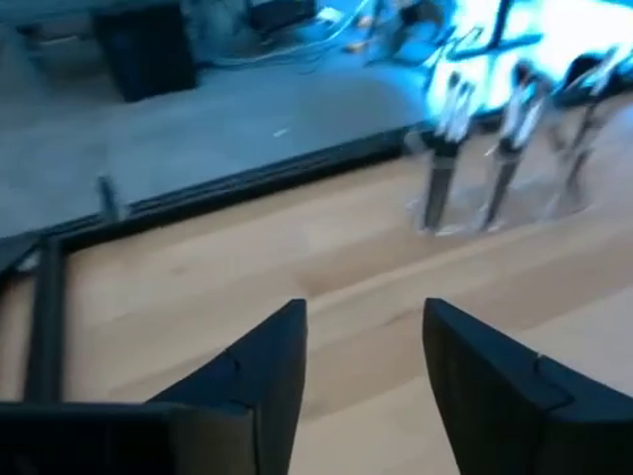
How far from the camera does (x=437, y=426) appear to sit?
0.892 feet

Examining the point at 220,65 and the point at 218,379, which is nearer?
the point at 218,379

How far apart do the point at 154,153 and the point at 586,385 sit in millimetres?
2220

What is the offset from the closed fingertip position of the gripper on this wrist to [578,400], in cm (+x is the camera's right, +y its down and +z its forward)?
(2.6, 0.2, -5.2)

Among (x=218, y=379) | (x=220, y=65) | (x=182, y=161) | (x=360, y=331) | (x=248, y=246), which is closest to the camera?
(x=218, y=379)

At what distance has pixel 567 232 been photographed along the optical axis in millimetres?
395

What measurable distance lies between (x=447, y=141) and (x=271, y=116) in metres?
2.049

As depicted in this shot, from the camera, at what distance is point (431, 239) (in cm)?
39.6

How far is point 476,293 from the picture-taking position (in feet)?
1.146

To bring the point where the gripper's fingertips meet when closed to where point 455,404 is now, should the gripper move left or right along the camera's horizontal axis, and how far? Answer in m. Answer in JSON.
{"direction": "right", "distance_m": 0.018}

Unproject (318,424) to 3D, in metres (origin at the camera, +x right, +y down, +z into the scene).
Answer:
(0.001, 0.121, 0.275)

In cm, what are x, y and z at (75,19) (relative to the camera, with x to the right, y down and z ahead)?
(-150.6, -136.6, 264.7)

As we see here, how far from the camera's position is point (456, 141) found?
380 mm

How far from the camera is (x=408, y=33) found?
2496 mm

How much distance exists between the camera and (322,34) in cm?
313.6

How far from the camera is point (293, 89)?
254.7 cm

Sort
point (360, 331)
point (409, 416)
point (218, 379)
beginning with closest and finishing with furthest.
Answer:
point (218, 379) < point (409, 416) < point (360, 331)

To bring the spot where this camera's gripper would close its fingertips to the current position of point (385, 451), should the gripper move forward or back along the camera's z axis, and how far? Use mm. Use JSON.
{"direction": "forward", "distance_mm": 152}

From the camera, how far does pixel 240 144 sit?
2120 millimetres

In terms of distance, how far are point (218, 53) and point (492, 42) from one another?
6.071 feet

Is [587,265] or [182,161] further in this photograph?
[182,161]

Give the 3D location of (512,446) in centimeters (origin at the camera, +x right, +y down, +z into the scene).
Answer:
(3.0, 3.2, 6.5)

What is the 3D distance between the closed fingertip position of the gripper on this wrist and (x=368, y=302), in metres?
0.241

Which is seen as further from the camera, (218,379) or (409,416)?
(409,416)

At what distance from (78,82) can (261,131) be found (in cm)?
141.2

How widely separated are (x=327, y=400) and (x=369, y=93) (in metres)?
2.392

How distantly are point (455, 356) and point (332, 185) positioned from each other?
385mm
